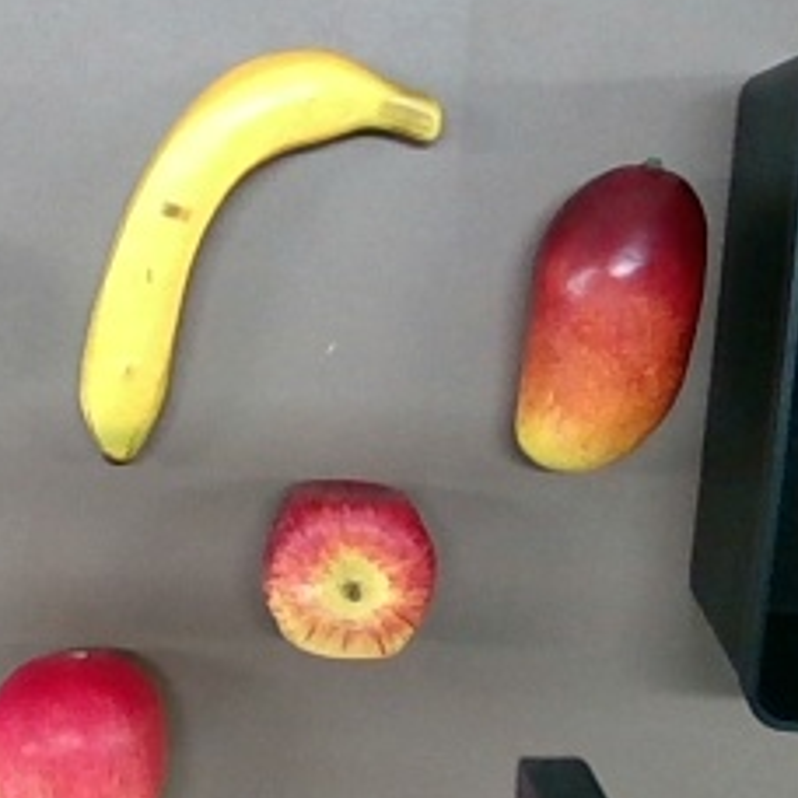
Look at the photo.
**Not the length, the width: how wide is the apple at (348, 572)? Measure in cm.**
About 6.4 centimetres.

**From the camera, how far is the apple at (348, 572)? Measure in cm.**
About 50.7 centimetres.

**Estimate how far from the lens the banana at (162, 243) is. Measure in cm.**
About 52.3 centimetres.

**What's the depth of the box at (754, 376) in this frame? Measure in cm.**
About 48.3 centimetres.

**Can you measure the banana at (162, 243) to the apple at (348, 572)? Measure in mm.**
About 143 millimetres.

